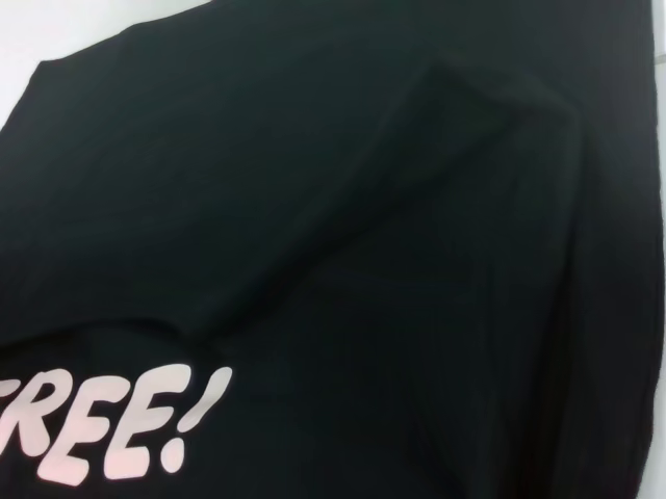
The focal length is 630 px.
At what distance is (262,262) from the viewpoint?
0.312 m

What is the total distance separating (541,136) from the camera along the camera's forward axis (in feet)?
0.928

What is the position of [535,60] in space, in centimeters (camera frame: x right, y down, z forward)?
(9.6, -9.3, 31.1)

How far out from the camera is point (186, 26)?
0.517 m

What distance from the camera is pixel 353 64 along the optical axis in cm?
37.9

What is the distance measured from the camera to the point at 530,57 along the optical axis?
0.314 meters

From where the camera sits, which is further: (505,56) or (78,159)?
(78,159)

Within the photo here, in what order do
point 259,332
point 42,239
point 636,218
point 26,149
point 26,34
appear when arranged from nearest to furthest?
point 636,218 → point 259,332 → point 42,239 → point 26,149 → point 26,34

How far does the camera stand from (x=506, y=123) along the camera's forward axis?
29.6 cm

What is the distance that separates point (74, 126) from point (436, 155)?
329 millimetres

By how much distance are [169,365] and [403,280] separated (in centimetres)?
12.1

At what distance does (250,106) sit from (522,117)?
0.602 ft

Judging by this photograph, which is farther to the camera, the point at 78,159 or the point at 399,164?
the point at 78,159

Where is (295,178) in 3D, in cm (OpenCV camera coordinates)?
(-2.4, -4.0, 34.3)

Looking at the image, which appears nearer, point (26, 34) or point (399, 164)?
point (399, 164)

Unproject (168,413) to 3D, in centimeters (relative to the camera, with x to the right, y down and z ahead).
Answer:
(-7.7, 7.3, 28.6)

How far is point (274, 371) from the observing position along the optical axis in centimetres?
27.3

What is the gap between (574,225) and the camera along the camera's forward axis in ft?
0.822

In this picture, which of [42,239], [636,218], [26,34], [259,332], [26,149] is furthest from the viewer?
[26,34]

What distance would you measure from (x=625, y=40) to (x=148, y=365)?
0.896ft

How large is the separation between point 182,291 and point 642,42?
25.1 cm

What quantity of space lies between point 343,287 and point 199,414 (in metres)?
0.084

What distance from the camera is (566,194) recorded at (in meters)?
0.259
